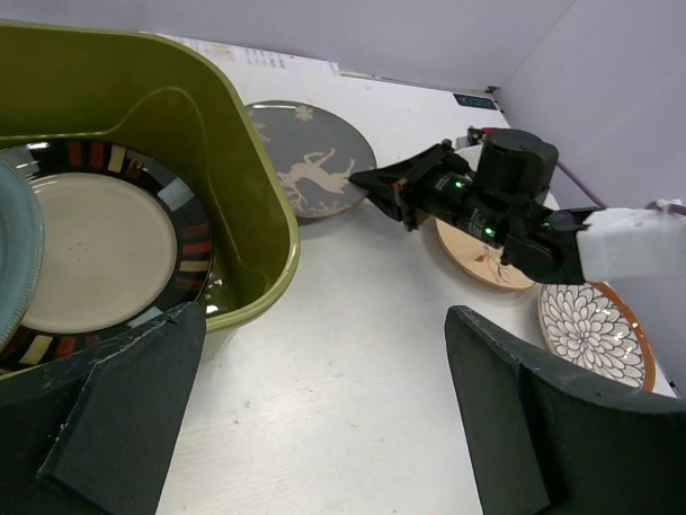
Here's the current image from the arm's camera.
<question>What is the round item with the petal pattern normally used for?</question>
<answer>Serving food</answer>
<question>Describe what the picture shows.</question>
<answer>A black robot arm reaches to a grey plate with a deer design on a white table, with other plates nearby and more in a green bin.</answer>
<question>What is the depth value of point (293, 156)? [cm]</question>
<answer>58.7 cm</answer>
<question>Any idea how far the blue-grey plate at (3, 273) is from the red-teal plate at (100, 255)? [cm]</question>
<answer>9.1 cm</answer>
<question>How far from the camera would you say the red-teal plate at (100, 255) is? [cm]</question>
<answer>38.8 cm</answer>
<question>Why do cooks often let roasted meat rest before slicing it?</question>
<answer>Resting helps the meat keep more of its juices when it is cut.</answer>
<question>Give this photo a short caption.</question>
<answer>Robot arm among patterned plates</answer>
<question>how much behind the blue-grey plate at (3, 273) is point (403, 366)
[cm]</question>
<answer>20.9 cm</answer>
